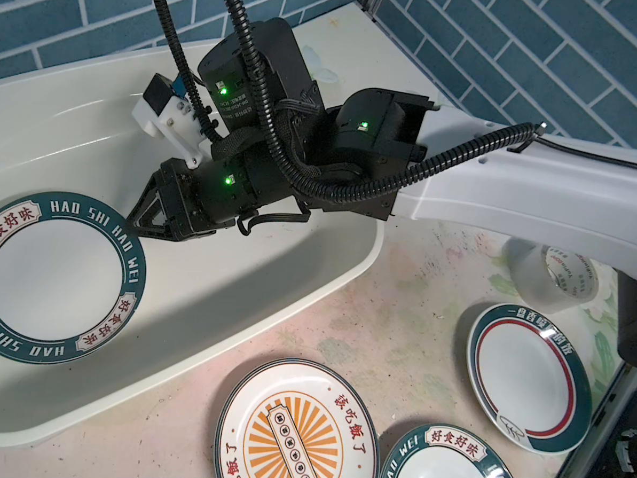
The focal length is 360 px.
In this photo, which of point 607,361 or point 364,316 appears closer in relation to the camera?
point 364,316

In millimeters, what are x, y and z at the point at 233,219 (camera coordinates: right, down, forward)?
(-80, -16, 328)

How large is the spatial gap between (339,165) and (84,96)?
324 mm

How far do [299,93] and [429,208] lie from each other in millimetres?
120

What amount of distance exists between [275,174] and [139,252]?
20.1 centimetres

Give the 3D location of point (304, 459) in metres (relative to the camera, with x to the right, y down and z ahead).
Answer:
(-0.015, 0.222, 0.365)

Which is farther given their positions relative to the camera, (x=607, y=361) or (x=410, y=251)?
(x=607, y=361)

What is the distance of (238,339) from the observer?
308 millimetres

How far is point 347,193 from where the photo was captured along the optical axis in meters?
0.258

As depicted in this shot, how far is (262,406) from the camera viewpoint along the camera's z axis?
1.205ft

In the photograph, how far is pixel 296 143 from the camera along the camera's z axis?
27.6 cm

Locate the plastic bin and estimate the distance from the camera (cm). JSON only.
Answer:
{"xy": [6, 435], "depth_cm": 20.2}

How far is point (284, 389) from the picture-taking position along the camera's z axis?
15.11 inches

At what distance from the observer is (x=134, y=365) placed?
0.332 m

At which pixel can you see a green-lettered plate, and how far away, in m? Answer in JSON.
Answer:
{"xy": [50, 277], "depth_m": 0.333}

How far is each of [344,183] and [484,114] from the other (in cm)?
62.4

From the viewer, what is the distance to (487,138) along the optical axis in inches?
9.80

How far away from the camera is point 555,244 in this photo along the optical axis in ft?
0.861

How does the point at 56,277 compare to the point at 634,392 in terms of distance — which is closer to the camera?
the point at 56,277
